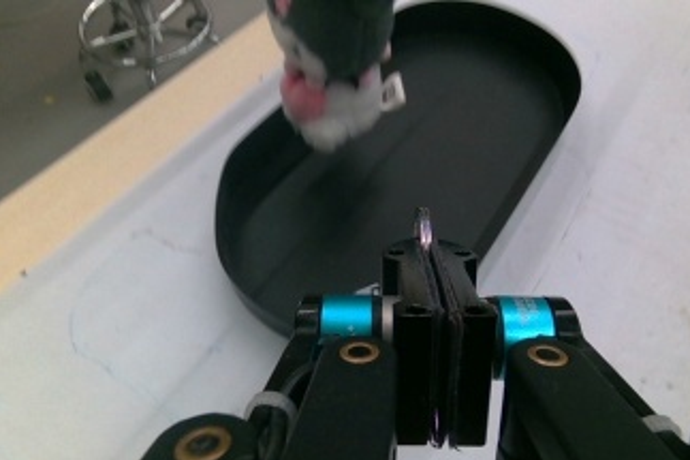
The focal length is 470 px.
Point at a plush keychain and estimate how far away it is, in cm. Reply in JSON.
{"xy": [332, 33], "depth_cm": 20.8}
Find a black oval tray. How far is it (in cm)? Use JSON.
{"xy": [315, 208], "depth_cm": 28.6}
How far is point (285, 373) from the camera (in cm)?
7.6
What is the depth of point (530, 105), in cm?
34.4
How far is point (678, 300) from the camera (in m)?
0.271
